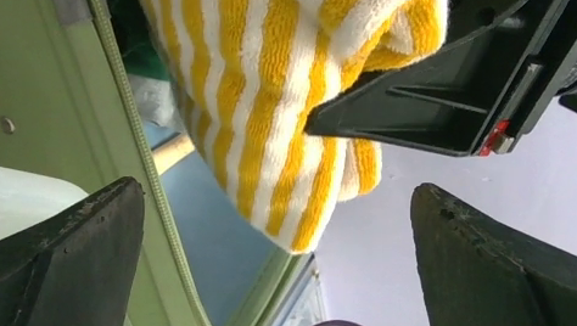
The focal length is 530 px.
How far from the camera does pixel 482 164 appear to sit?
65.4 cm

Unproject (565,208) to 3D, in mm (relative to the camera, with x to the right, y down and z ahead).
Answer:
(334, 54, 637)

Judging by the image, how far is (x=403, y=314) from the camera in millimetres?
760

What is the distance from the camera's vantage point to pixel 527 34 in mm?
203

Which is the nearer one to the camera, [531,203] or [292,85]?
[292,85]

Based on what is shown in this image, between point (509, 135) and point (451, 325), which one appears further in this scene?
point (509, 135)

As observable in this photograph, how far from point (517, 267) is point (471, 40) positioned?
0.145m

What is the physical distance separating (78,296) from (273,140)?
0.370 feet

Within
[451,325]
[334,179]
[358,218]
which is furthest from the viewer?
[358,218]

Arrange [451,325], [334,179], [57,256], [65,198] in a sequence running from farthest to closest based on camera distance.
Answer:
1. [334,179]
2. [65,198]
3. [451,325]
4. [57,256]

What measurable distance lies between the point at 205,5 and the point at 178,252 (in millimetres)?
117

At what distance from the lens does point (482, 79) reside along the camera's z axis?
22.0 cm

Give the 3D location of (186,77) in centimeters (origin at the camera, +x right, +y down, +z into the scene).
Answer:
(-4.1, -3.5, 20.9)

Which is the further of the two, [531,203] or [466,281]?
[531,203]

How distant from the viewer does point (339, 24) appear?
0.152 m

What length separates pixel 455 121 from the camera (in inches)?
9.11

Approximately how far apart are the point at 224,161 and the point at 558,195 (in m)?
0.543

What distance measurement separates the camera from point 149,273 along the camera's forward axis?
0.252 m

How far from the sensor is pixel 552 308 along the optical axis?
0.242ft

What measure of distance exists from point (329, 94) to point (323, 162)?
38 mm

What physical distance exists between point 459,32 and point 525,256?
0.427ft

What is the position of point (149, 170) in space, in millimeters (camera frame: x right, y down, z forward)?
(-59, 3, 223)

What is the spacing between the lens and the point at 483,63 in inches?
8.59
